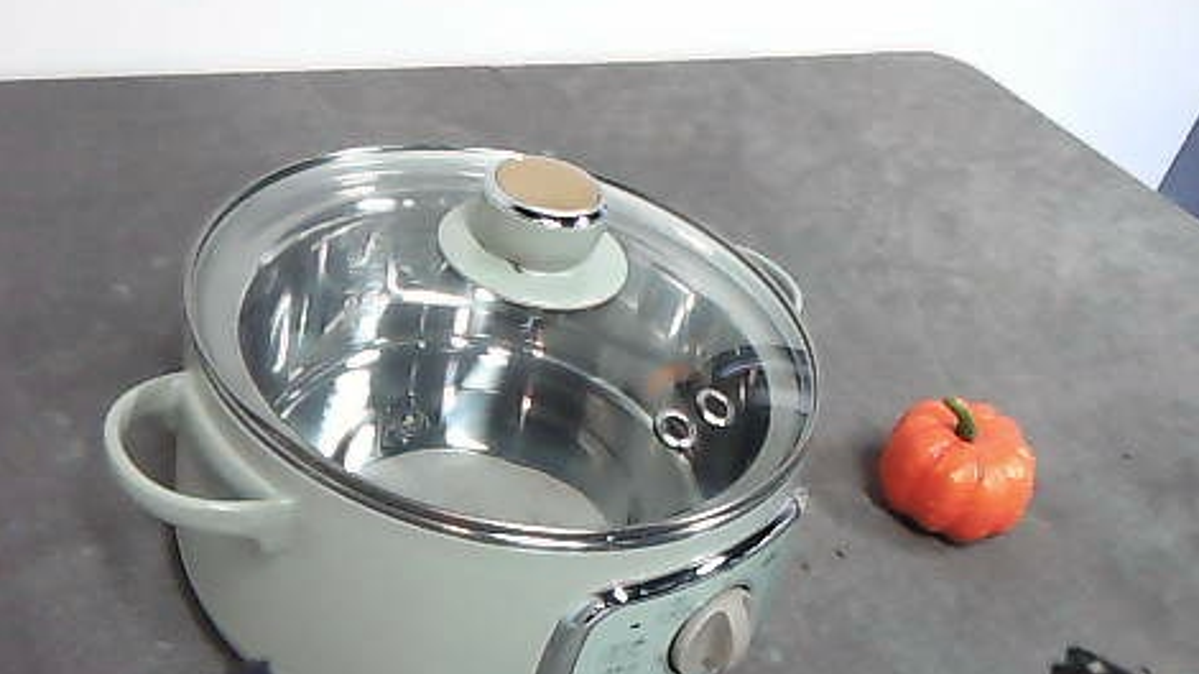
[request] In a left-right flipped copy of this picture, which side would the orange pumpkin be on relative to the lid, right or left?
A. right B. left
[reply] B. left
[request] If a marble started at the orange pumpkin and rolled straight toward the left edge of the photo, would it cross the photo's centre line?
A. no B. yes
[reply] B. yes
